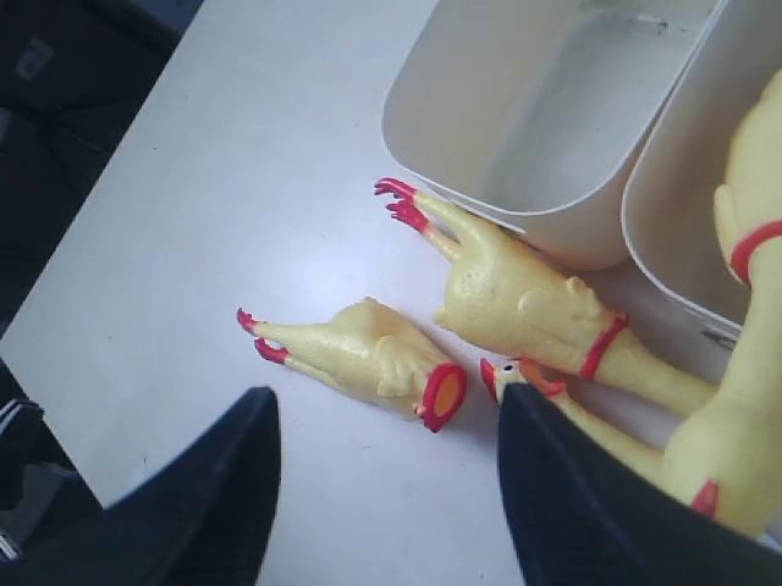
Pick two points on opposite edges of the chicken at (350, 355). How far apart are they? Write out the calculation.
Actual size ≈ 7.8 cm
Opposite edges: (335, 389), (375, 301)
Size in the image = √((375 - 335)² + (389 - 301)²) = 97 px
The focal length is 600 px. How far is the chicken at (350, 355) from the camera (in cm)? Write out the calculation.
Depth = focal length · actual size / size in the image = 600 · 7.8 / 97 = 48.2 cm
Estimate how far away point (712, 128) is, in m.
0.361
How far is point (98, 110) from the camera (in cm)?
165.7
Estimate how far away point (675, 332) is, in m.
0.423
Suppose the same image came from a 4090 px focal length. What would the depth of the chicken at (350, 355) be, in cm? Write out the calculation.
Depth = focal length · actual size / size in the image = 4090 · 7.8 / 97 = 328.9 cm
